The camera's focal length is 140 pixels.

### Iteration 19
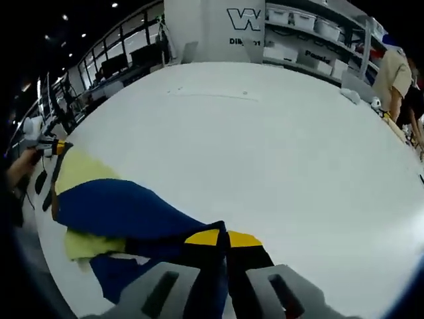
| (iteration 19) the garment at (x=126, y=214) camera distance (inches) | 5 |

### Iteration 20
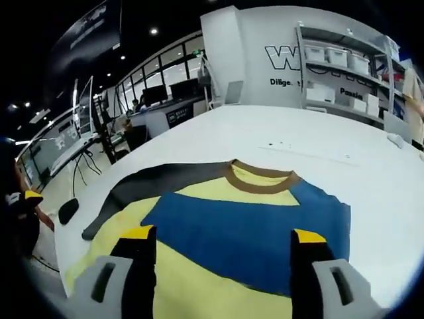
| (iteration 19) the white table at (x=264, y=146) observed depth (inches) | 8 |
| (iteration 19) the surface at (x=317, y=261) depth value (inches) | 4 |

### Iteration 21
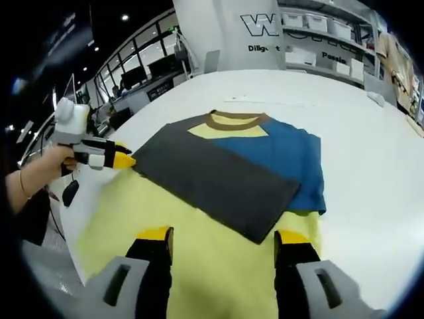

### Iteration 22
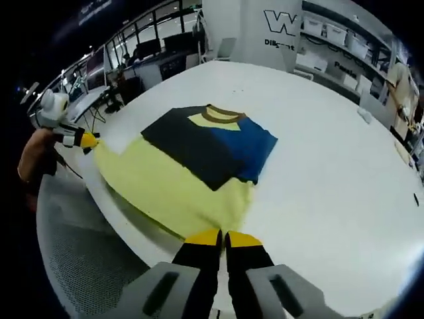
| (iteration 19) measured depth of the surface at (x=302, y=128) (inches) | 9 |

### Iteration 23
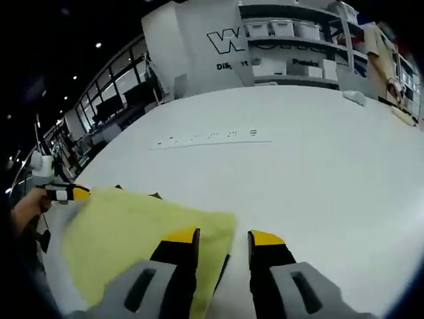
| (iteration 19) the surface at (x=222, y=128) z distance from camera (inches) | 9 |
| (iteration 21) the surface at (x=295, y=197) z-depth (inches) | 6 |
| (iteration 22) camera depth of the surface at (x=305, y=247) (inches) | 7 |
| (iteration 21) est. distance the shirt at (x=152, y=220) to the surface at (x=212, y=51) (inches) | 90 |
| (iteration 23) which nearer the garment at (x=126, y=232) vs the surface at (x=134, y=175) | garment at (x=126, y=232) |
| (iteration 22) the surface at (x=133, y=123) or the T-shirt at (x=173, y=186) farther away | surface at (x=133, y=123) |
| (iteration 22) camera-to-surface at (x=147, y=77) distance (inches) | 68 |
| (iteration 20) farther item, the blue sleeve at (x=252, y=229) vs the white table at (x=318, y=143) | white table |
